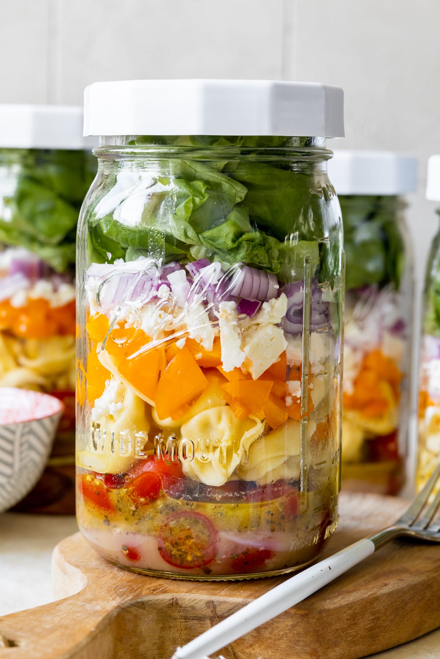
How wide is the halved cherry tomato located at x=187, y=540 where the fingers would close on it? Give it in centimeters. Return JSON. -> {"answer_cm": 2.0}
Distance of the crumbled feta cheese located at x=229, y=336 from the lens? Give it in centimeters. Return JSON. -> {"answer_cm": 41.8}
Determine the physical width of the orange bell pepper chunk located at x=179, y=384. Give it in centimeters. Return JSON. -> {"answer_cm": 1.5}
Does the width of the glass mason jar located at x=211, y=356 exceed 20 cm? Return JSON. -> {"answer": false}
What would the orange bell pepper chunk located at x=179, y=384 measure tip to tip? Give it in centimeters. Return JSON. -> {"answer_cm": 2.4}
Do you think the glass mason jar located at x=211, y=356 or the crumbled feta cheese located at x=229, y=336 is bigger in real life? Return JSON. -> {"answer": "glass mason jar"}
